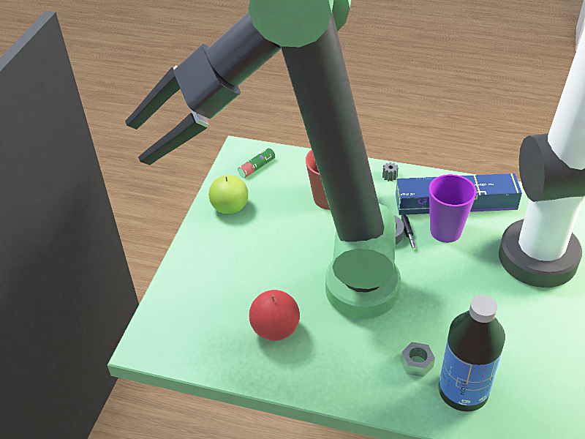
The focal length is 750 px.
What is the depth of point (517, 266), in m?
1.09
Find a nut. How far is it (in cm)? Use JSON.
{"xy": [421, 353], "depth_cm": 101.5}
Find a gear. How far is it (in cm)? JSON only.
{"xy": [390, 171], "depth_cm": 125.4}
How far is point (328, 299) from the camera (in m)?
1.09
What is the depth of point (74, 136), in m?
1.42
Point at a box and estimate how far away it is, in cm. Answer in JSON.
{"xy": [486, 199], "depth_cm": 119.3}
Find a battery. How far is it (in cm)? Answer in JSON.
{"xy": [256, 162], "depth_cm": 128.4}
